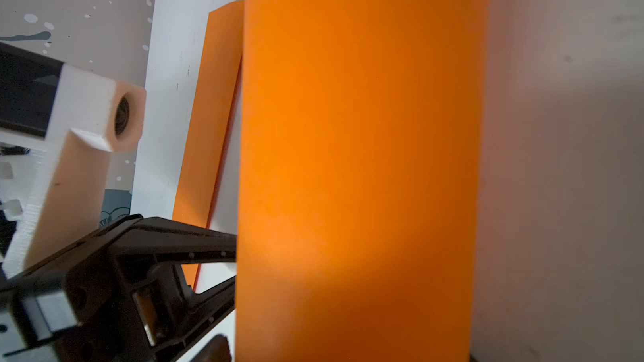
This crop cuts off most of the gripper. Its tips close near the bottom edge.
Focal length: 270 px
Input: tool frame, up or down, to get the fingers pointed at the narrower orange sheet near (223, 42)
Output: up
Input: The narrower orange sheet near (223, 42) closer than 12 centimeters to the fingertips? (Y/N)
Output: N
